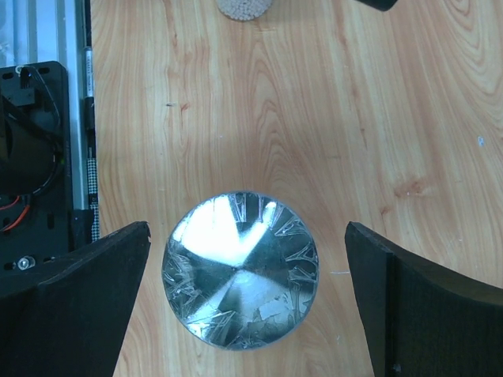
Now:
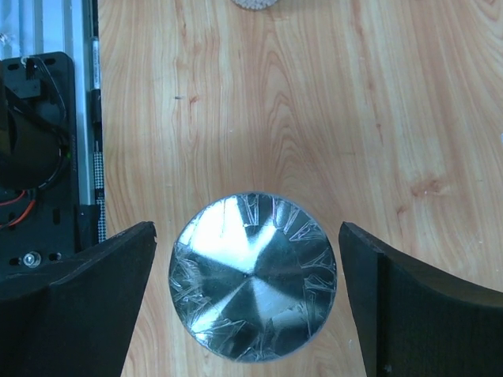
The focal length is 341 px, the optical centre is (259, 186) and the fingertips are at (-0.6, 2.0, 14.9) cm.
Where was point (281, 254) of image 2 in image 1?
[267, 249]
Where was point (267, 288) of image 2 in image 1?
[255, 279]
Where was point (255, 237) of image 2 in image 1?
[244, 233]
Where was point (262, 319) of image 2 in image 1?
[250, 309]
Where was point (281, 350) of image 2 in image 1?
[268, 338]
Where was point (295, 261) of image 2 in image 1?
[280, 254]
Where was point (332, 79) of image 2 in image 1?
[317, 86]
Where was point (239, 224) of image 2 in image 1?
[228, 221]
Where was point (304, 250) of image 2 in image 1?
[289, 244]
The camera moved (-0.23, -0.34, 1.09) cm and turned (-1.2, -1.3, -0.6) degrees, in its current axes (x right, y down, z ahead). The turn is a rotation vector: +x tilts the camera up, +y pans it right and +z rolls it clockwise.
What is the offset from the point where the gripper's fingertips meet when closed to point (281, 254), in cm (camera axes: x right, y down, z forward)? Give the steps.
Match in image 1: (267, 249)
Lens distortion: small
Corrected for the turn = (267, 249) rotated by (1.2, 1.3, 0.6) degrees = (274, 242)
Disparity in y = 242 - 254 = -12 px
Pixels from centre = 242 - 186 = 56 px
Depth = (focal length * move down - pixels from centre * move ahead) / disparity = (341 * (-0.34) - 56 * 1.09) / (-12) = (-115.94 - 61.04) / (-12) = -176.98 / (-12) = 14.7 cm
Right of the camera = (x - centre x) * depth / focal length = (281 - 259) * 14.7 / 341 = 0.9 cm
Down from the camera = (y - centre y) * depth / focal length = (254 - 186) * 14.7 / 341 = 2.9 cm
From the fingertips = (right, down, depth) - fingertips = (0.9, 2.9, 14.7) - (-0.6, 2.0, 14.9) = (1.5, 0.9, -0.2) cm
Between the fingers? yes
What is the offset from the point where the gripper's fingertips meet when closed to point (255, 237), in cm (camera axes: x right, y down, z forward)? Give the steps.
Match in image 1: (244, 233)
Lens distortion: small
Corrected for the turn = (244, 233) rotated by (1.2, 1.3, 0.6) degrees = (251, 226)
Disparity in y = 226 - 237 = -11 px
Pixels from centre = 226 - 186 = 40 px
Depth = (focal length * move down - pixels from centre * move ahead) / disparity = (341 * (-0.34) - 40 * 1.09) / (-11) = (-115.94 - 43.6) / (-11) = -159.54 / (-11) = 14.5 cm
Right of the camera = (x - centre x) * depth / focal length = (255 - 259) * 14.5 / 341 = -0.2 cm
Down from the camera = (y - centre y) * depth / focal length = (237 - 186) * 14.5 / 341 = 2.2 cm
From the fingertips = (right, down, depth) - fingertips = (-0.2, 2.2, 14.5) - (-0.6, 2.0, 14.9) = (0.4, 0.2, -0.4) cm
Between the fingers? yes
